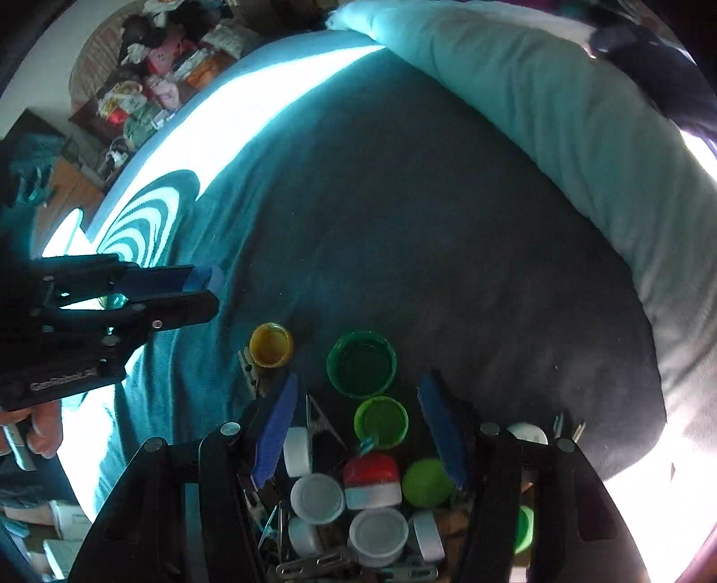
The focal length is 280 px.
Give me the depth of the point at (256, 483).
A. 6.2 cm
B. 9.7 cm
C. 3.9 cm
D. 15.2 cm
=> A. 6.2 cm
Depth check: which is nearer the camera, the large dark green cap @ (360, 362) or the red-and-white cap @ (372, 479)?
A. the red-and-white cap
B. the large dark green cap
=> A. the red-and-white cap
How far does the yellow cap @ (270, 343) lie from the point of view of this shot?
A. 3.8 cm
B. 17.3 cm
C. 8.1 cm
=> B. 17.3 cm
